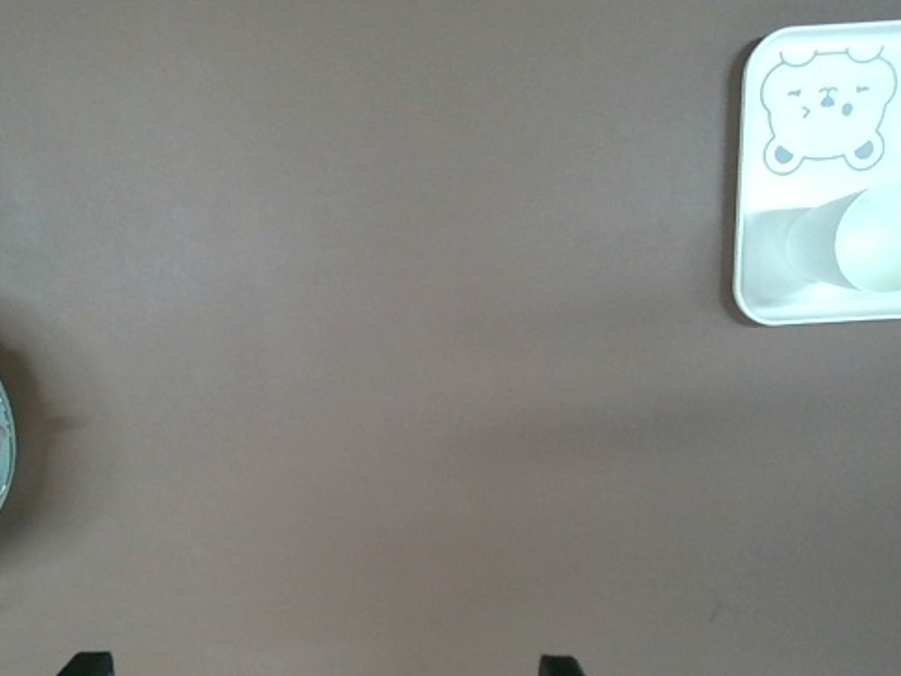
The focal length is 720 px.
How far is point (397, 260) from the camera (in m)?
0.58
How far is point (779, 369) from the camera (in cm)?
59.3
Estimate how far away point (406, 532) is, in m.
0.62
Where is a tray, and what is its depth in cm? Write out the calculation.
Position in the image: (783, 297)
Edge pixels: (845, 25), (845, 321)
Size in pixels = 321 − 25 = 296 px
Physical size ≈ 22.3 cm
Distance = focal length × physical size / size in pixels = 720 × 22.3 / 296 = 54.2 cm
